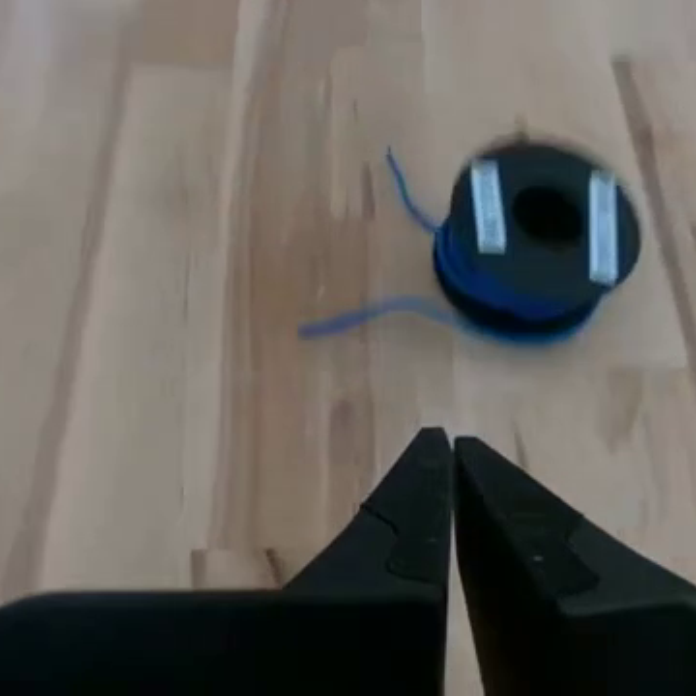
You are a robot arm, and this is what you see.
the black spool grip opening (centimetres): 6.3
